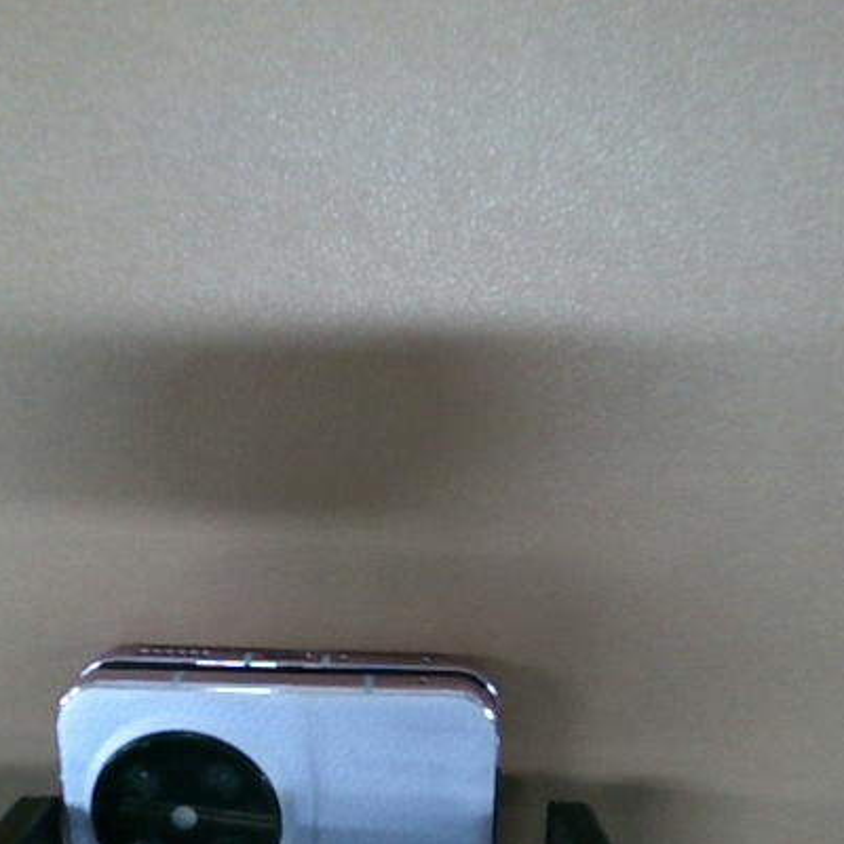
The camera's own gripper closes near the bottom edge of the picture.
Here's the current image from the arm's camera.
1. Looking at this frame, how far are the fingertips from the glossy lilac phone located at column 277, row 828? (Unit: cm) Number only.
2.5
